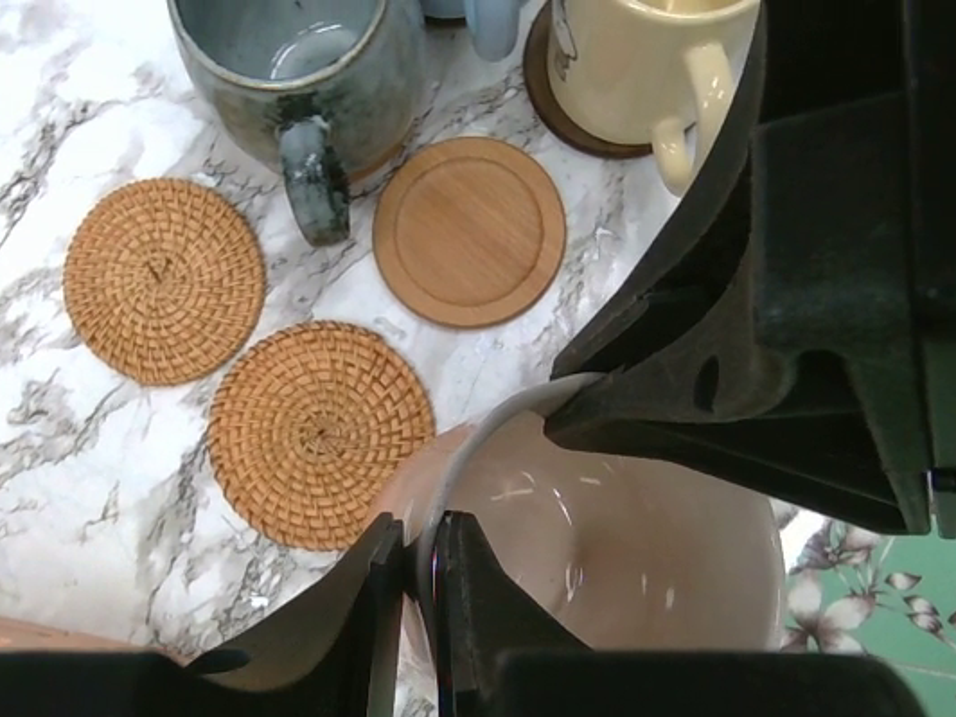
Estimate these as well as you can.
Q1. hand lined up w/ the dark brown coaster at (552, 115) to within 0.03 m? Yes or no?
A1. no

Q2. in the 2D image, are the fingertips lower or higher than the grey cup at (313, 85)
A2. lower

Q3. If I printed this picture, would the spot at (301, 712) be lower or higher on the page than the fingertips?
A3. lower

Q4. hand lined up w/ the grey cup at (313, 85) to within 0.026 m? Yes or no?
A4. no

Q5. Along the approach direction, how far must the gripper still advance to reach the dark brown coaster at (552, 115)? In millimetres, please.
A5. 243 mm

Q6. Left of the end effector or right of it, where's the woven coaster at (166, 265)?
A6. left

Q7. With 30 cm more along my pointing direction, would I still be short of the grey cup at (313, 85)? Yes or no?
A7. no

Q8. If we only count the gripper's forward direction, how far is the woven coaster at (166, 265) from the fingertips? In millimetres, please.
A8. 200 mm

